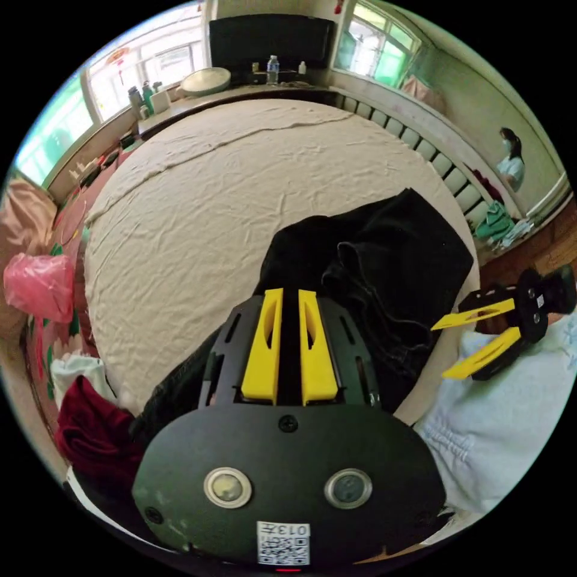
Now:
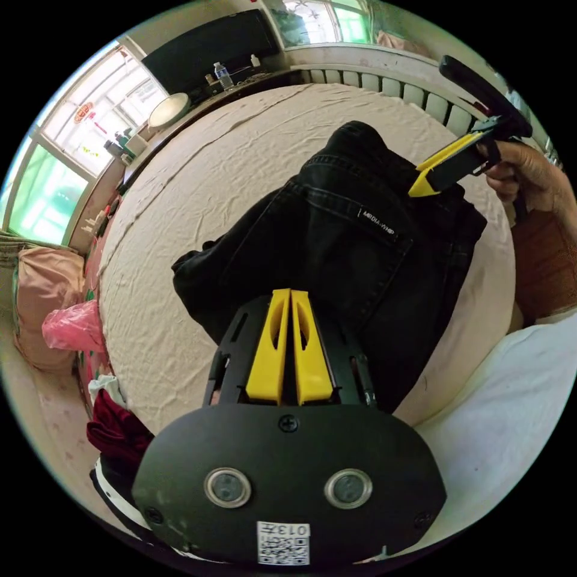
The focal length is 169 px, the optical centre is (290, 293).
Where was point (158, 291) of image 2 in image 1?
[221, 251]
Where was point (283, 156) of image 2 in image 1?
[353, 176]
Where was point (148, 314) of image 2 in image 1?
[197, 276]
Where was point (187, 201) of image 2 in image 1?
[259, 173]
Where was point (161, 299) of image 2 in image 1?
[226, 261]
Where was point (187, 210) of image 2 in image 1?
[260, 181]
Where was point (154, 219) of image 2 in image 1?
[203, 174]
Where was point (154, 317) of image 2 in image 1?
[210, 280]
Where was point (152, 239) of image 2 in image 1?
[203, 194]
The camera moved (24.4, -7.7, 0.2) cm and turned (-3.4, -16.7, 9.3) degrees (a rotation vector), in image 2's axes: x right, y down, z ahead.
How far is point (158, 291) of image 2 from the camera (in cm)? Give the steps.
Match in image 1: (221, 251)
Lens distortion: too large to triangulate
Depth by eye ≈ 31.4 cm
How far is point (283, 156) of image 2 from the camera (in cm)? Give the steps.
Match in image 1: (353, 176)
Lens distortion: too large to triangulate
Depth by eye ≈ 31.4 cm
